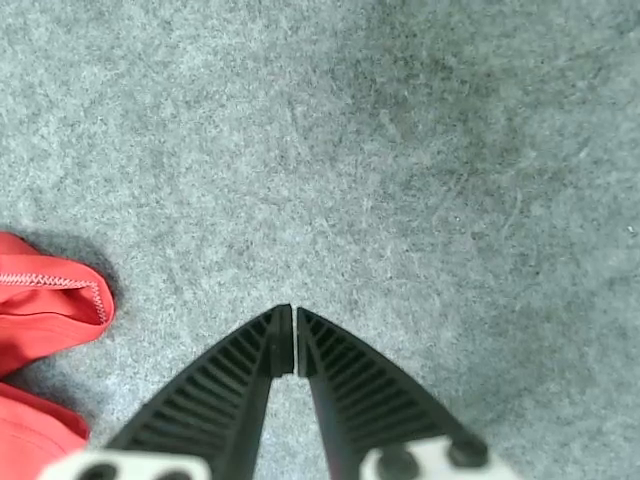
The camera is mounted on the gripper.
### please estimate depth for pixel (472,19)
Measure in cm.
20.9

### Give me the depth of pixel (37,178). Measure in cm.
24.0

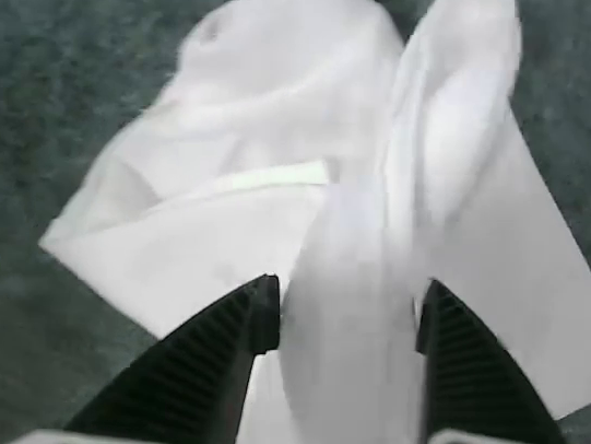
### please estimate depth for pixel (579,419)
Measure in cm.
19.8

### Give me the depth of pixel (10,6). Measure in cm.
15.4

